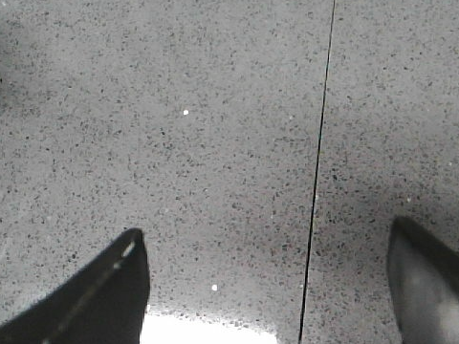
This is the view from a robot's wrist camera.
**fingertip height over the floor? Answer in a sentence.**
The fingertips are 223 mm off the floor.

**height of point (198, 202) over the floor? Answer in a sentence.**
Relative to the floor, the height of point (198, 202) is 0 mm.

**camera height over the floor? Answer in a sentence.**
The lens's height over the floor is 344 mm.

